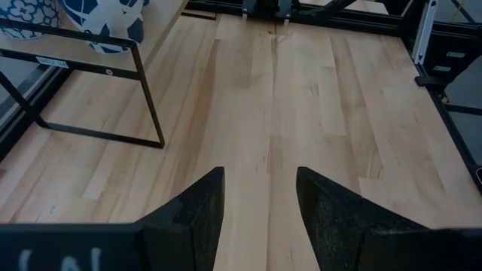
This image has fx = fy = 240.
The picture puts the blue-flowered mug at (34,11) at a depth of 10.2 inches.
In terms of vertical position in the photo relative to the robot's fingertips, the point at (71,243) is further down.
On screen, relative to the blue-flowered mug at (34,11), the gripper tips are lower.
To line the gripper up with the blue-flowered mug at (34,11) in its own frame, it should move 9.3 inches left and 3.7 inches up.
